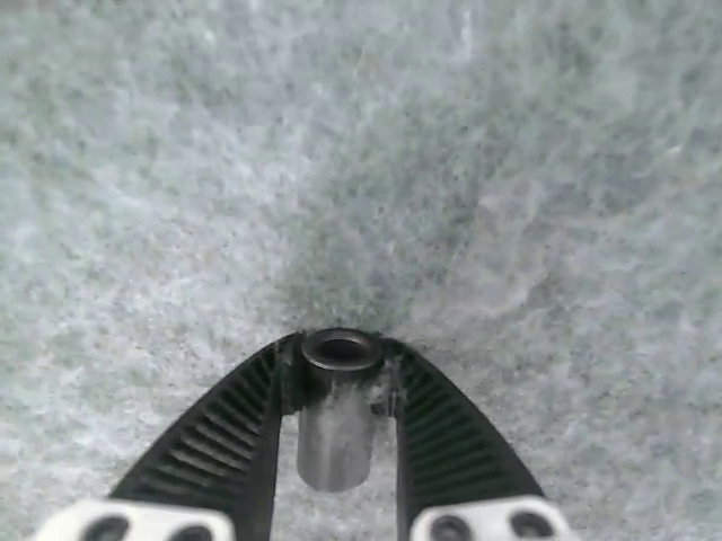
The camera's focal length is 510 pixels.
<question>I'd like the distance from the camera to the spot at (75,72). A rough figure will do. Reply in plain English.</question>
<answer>Relative to the camera, the spot at (75,72) sits at a depth of 0.10 meters.</answer>
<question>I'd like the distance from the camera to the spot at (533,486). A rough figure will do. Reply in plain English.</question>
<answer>Relative to the camera, the spot at (533,486) sits at a depth of 0.08 meters.</answer>
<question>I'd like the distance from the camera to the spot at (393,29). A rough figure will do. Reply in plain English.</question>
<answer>Relative to the camera, the spot at (393,29) sits at a depth of 0.09 meters.</answer>
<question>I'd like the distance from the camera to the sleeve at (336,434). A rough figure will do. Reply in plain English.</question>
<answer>Relative to the camera, the sleeve at (336,434) sits at a depth of 0.11 meters.</answer>
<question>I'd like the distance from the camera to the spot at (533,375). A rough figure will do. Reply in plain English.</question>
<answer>Relative to the camera, the spot at (533,375) sits at a depth of 0.12 meters.</answer>
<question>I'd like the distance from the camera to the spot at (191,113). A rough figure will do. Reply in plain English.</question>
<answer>Relative to the camera, the spot at (191,113) sits at a depth of 0.10 meters.</answer>
